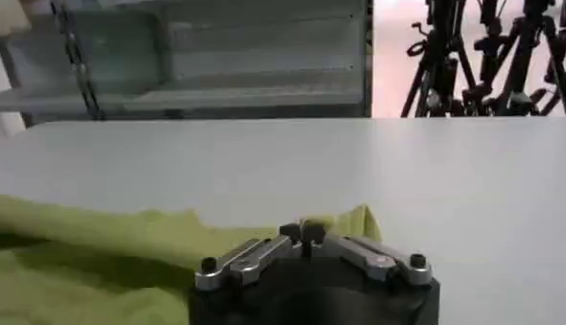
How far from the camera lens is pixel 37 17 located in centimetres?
122.6

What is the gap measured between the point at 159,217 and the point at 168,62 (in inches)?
52.64

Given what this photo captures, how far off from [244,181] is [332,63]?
104.8cm

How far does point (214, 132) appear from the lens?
59.7cm

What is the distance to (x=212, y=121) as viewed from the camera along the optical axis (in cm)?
65.9

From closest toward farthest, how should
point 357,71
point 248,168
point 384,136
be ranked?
point 248,168 < point 384,136 < point 357,71

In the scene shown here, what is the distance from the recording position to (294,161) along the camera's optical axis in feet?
1.475

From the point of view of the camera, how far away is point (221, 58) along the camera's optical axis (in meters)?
1.437

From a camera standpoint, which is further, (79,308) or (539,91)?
(539,91)

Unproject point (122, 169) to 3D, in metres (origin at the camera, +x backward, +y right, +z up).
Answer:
(-0.486, -0.242, -0.010)

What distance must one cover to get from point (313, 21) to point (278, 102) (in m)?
0.433

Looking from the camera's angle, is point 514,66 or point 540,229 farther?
point 514,66

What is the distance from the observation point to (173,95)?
1.234m

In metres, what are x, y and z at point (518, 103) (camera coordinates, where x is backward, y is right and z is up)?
(-1.030, 0.794, 0.200)

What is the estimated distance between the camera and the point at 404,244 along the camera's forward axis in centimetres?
27.6

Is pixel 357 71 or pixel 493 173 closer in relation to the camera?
pixel 493 173

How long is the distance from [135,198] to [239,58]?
1.136 meters

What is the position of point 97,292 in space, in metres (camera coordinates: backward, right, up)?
(-0.267, -0.154, -0.108)

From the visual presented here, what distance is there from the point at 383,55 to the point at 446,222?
1116mm

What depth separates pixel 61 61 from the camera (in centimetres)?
166.8

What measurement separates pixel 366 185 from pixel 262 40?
3.751ft

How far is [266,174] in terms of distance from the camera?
0.424 meters

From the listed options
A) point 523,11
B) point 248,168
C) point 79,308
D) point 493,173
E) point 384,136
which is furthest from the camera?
point 523,11
